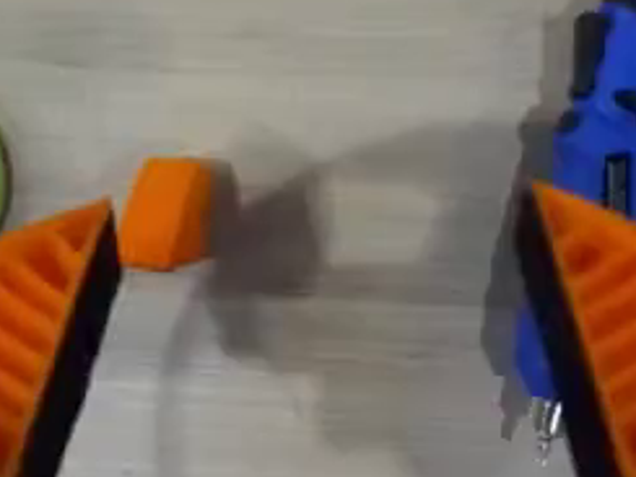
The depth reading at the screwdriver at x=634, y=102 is 360 mm.
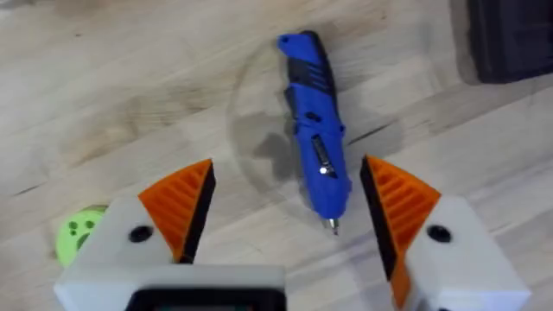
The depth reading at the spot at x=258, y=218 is 382 mm.
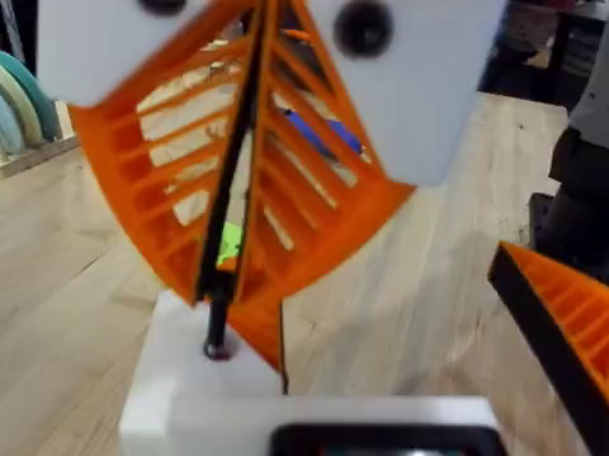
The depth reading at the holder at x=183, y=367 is 106 mm.
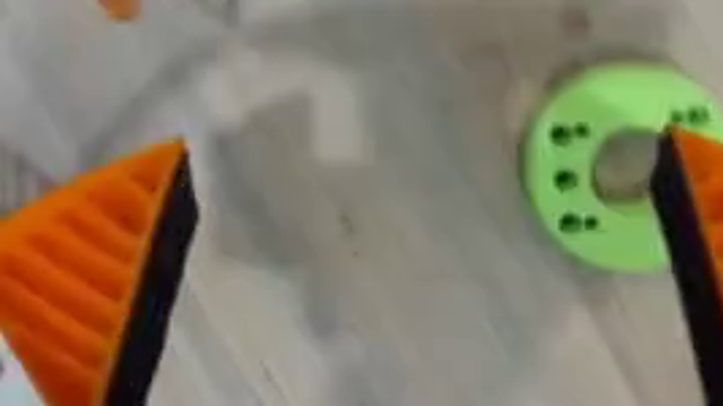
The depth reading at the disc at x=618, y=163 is 422 mm.
